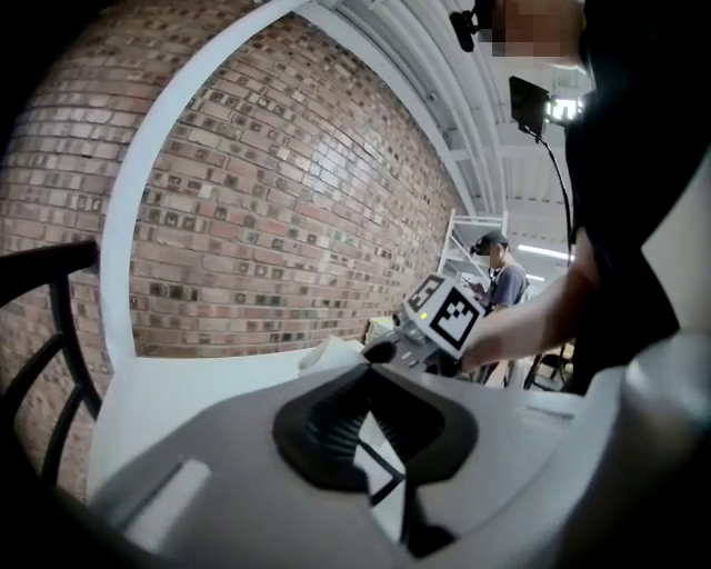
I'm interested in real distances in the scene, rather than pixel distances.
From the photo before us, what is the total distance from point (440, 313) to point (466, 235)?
2153mm

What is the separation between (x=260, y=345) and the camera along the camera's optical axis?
676mm

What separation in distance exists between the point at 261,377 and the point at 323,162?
86.6 cm

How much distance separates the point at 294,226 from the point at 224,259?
0.312 meters

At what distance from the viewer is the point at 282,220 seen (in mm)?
636

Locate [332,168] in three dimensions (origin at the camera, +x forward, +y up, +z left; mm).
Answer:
(717, 551, 127)

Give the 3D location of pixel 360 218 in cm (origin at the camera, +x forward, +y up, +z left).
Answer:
(90.6, 35.8, -0.9)

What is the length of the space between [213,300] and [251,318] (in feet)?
0.561

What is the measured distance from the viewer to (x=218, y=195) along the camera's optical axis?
17.63 inches

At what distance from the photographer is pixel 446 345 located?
155mm

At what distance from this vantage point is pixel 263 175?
0.534 metres

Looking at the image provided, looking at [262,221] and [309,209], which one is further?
[309,209]

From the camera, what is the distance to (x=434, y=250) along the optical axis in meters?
1.612

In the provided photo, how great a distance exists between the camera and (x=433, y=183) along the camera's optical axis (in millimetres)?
1331

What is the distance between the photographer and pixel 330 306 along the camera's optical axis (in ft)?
2.976

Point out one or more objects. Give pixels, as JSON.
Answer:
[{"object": "person", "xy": [506, 281]}]

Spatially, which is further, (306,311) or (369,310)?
(369,310)

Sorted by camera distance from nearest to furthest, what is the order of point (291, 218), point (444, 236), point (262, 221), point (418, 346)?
point (418, 346) < point (262, 221) < point (291, 218) < point (444, 236)
